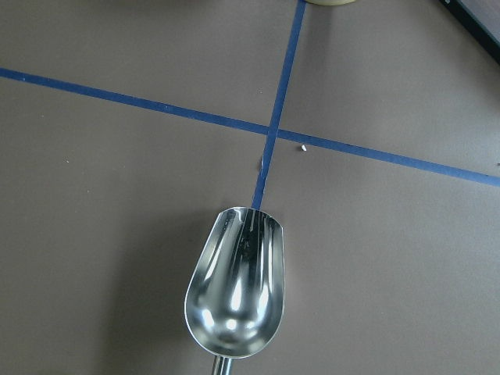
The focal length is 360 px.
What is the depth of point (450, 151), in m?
0.41
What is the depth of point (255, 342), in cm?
35.4
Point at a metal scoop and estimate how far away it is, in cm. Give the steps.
Position in the image: (235, 296)
Edge pixels: (234, 208), (234, 358)
Span in the image = 358 − 208 = 150 px
Actual span ≈ 14.9 cm
Distance from the camera = focal length × actual span / span in the image = 360 × 14.9 / 150 = 35.8 cm
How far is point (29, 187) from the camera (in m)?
0.40
